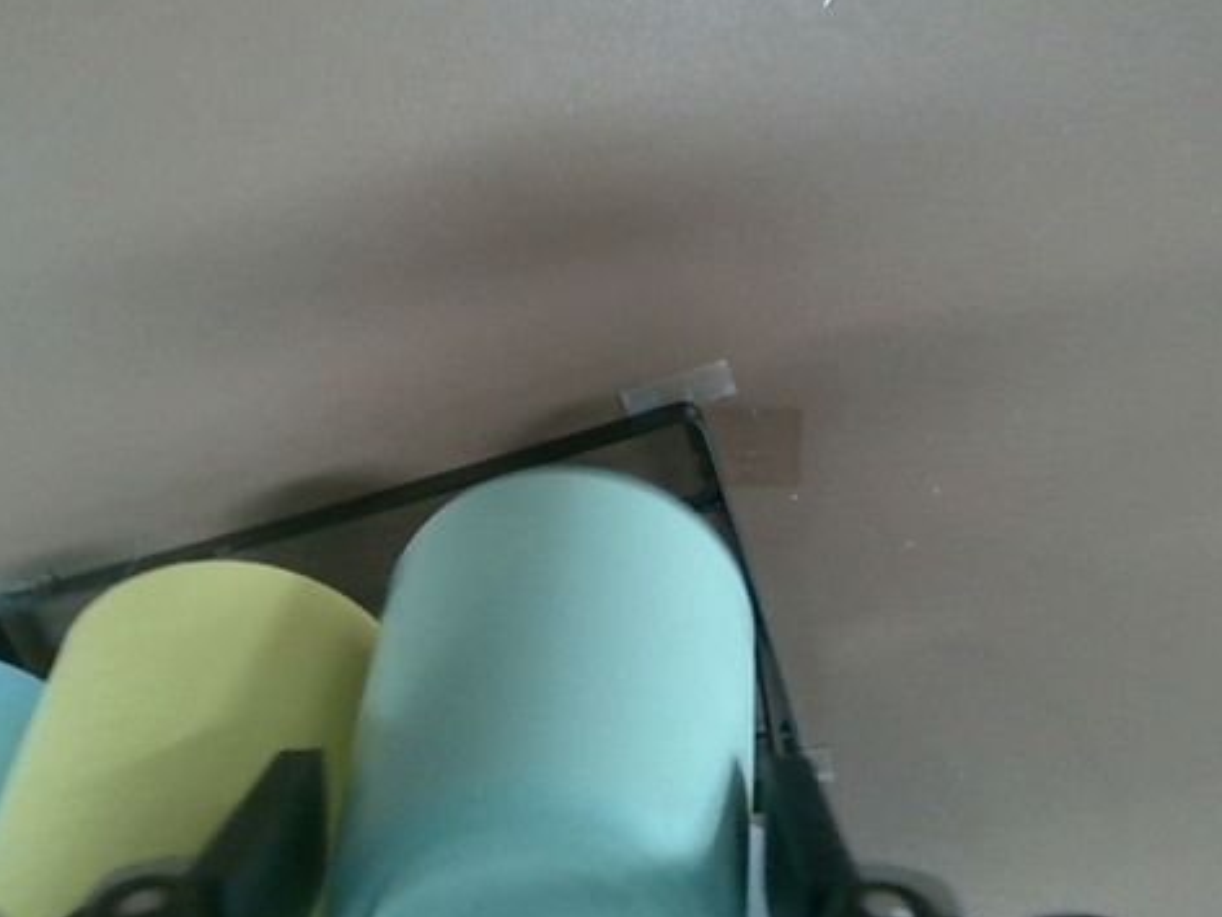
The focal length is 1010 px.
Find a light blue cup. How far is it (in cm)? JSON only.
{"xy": [539, 889], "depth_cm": 12.3}
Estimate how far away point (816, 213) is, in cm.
25.2
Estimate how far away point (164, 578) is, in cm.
18.1
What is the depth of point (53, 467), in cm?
28.0
